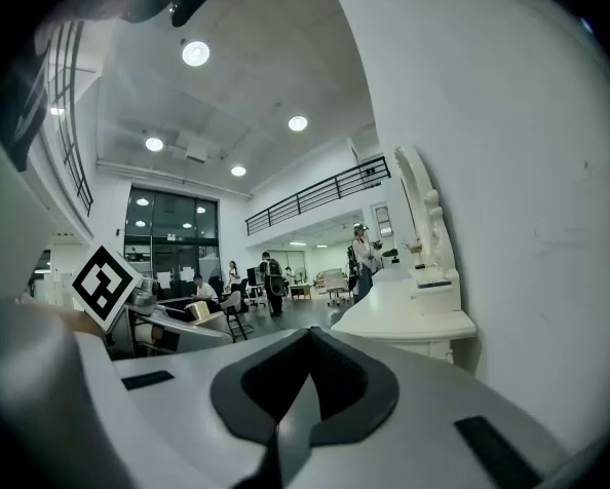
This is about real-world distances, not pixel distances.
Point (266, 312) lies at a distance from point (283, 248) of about 280 centimeters.
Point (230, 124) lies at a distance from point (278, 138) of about 148 centimeters.
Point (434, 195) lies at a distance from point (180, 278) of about 601 centimeters.
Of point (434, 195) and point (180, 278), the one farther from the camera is point (180, 278).
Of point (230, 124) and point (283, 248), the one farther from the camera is point (283, 248).
